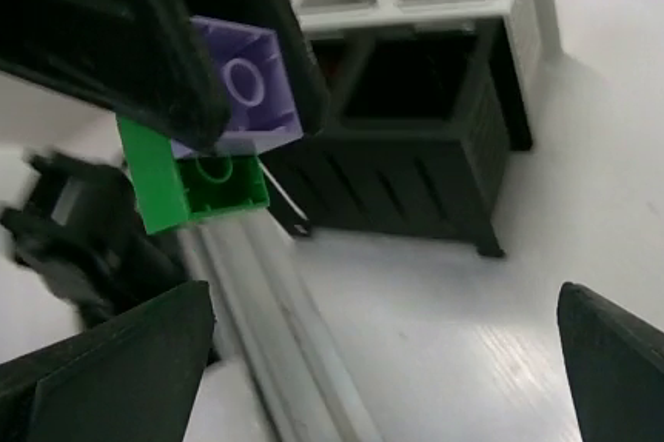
(1) What is the depth gap between the gripper fingertips and the lilac brick located at (264, 123), along the approach direction only?
a) 0.7 cm
b) 1.4 cm
c) 2.5 cm
d) 4.6 cm
Solution: d) 4.6 cm
(2) Tell me the sideways offset of the lilac brick located at (264, 123) relative to the end effector.
a) right by 3.4 cm
b) left by 3.4 cm
Solution: b) left by 3.4 cm
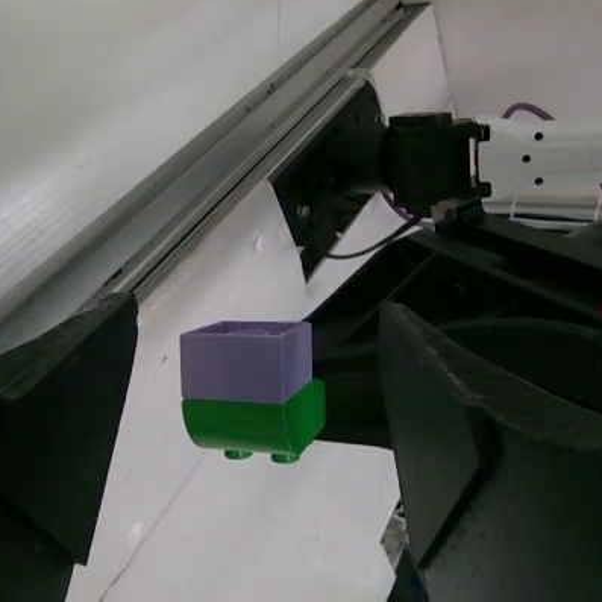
(3) Tell me the sideways offset of the lilac brick located at (232, 360) relative to the end effector. Answer in centimetres.
Solution: Left by 0.7 cm.
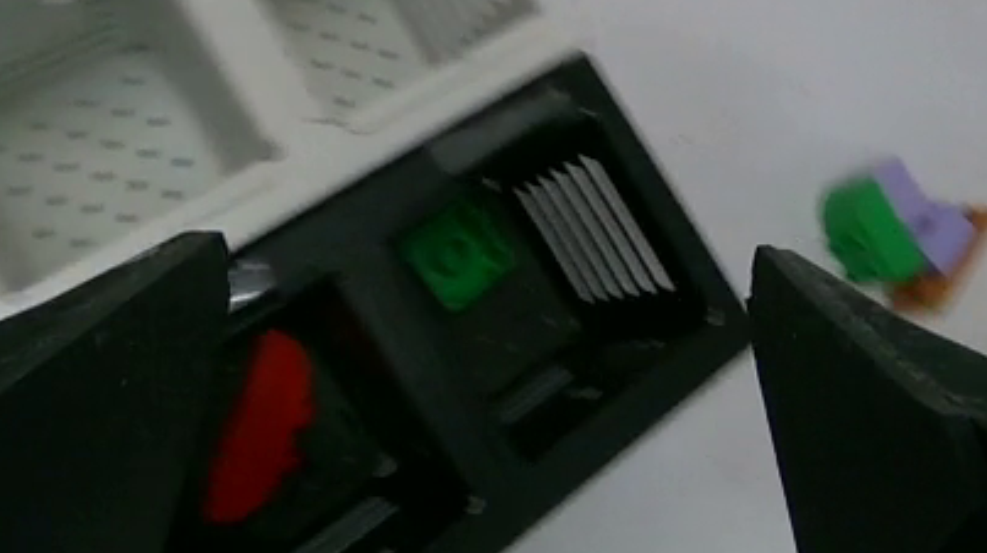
(4) Tell me the sideways offset of the brown lego located at (926, 292) relative to the end effector.
a) right by 19.5 cm
b) left by 19.5 cm
Solution: a) right by 19.5 cm
